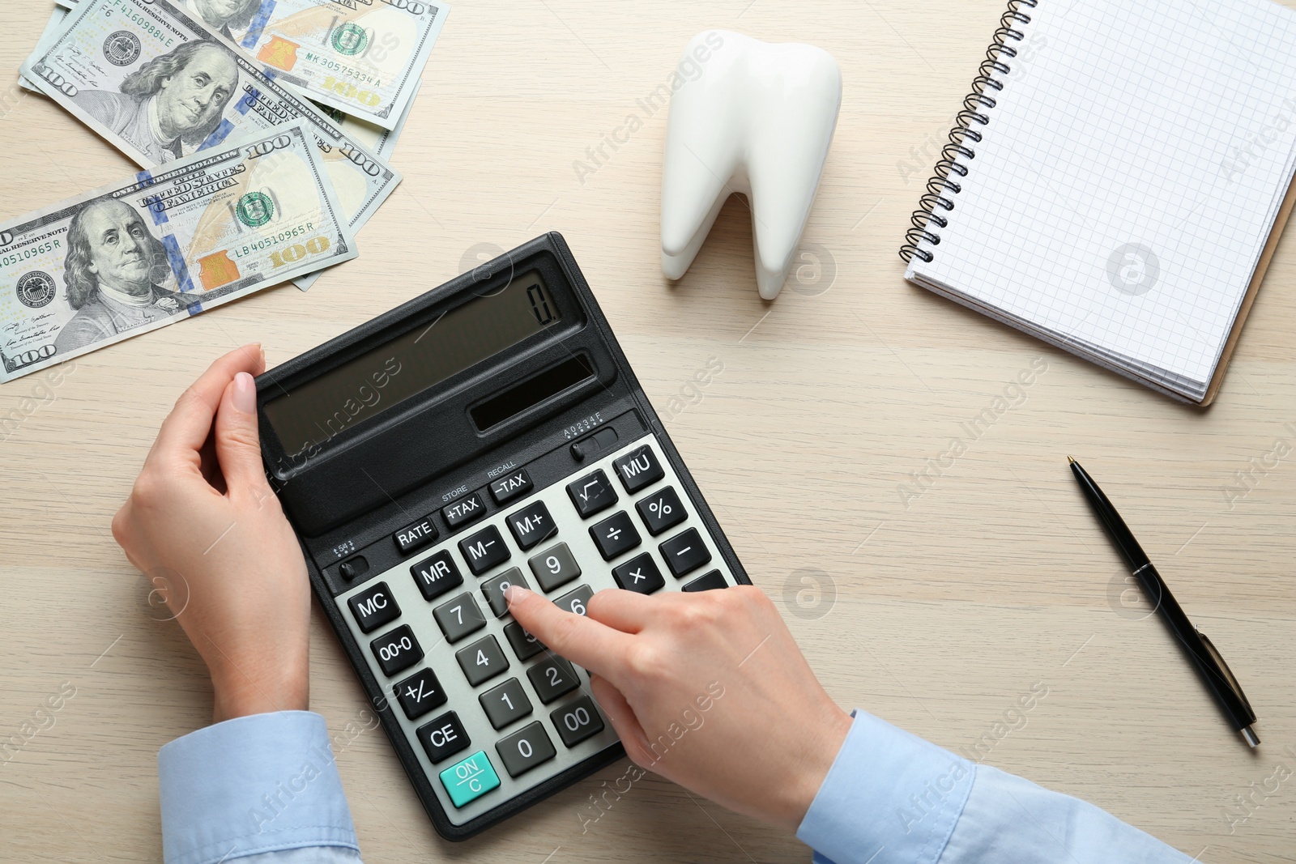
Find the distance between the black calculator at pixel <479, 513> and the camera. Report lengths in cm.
51.1
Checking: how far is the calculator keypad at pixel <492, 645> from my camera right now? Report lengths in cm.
49.7
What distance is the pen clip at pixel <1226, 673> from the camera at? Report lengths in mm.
529
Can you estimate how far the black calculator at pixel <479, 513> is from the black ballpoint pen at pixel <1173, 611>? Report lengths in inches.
11.8
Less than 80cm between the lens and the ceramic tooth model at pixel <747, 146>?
Yes
